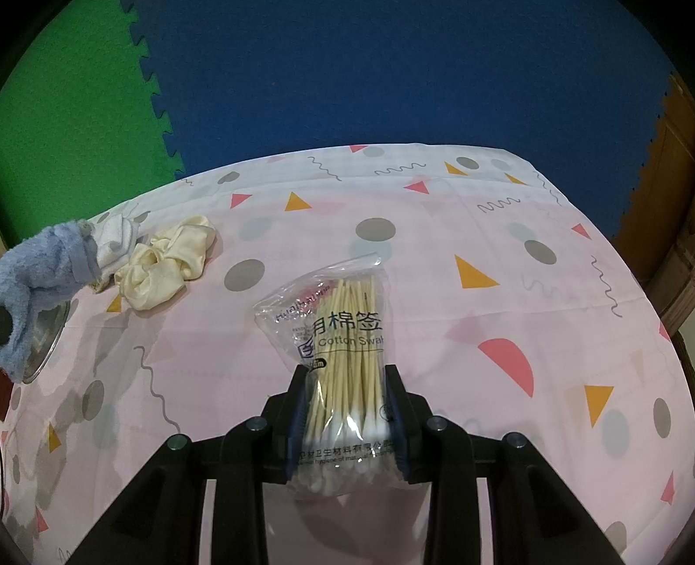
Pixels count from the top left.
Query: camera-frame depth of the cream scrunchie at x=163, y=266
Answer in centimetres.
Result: The distance between the lens and the cream scrunchie at x=163, y=266 is 16.5cm.
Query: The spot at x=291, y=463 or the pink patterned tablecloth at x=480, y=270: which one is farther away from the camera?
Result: Of the spot at x=291, y=463 and the pink patterned tablecloth at x=480, y=270, the one farther from the camera is the pink patterned tablecloth at x=480, y=270.
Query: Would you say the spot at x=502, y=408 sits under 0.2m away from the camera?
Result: Yes
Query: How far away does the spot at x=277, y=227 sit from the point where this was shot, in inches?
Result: In camera coordinates, the spot at x=277, y=227 has a depth of 8.7in.
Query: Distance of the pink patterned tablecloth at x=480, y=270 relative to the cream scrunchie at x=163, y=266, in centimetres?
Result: A string stretched from the cream scrunchie at x=163, y=266 to the pink patterned tablecloth at x=480, y=270 would measure 22.7cm.
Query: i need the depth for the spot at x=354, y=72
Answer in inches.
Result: The distance between the lens and the spot at x=354, y=72 is 11.0in.
